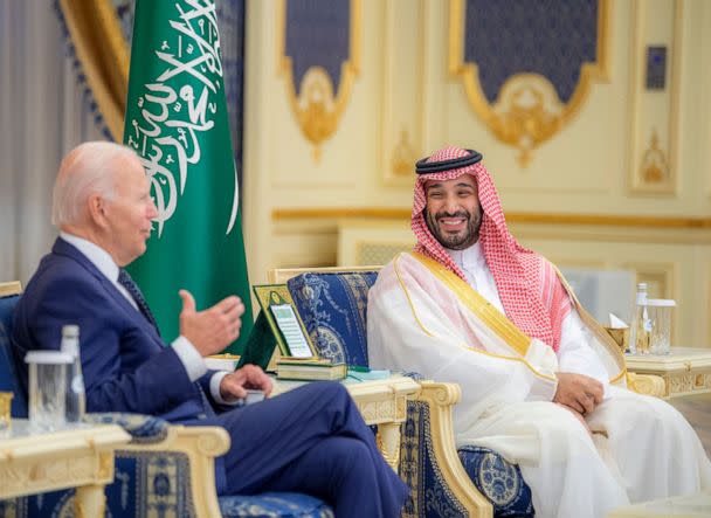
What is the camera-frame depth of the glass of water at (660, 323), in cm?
681.8
